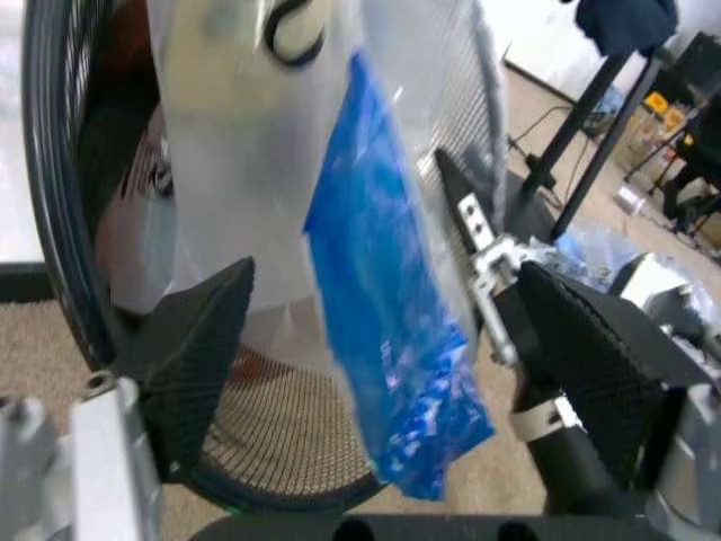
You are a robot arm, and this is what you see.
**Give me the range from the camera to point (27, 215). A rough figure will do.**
0.42 m

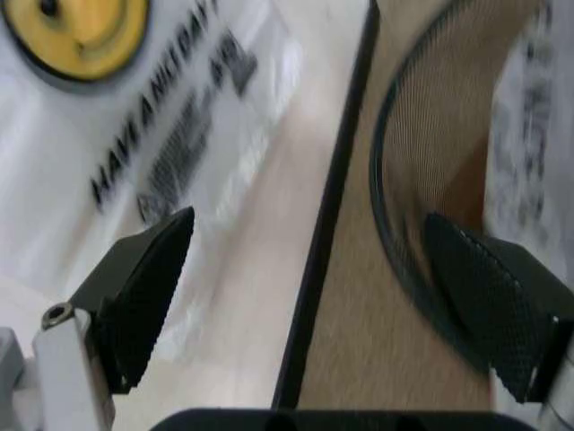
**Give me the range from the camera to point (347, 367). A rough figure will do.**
0.42 m

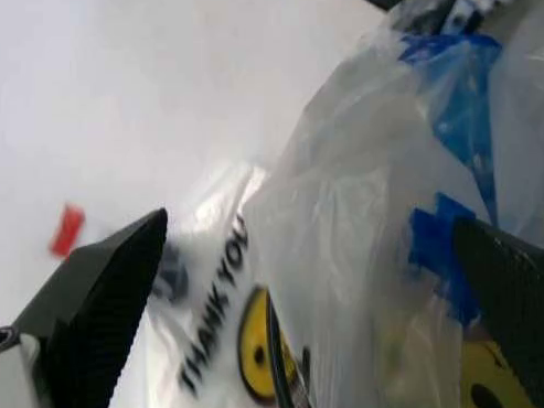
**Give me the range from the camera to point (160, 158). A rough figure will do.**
0.50 m

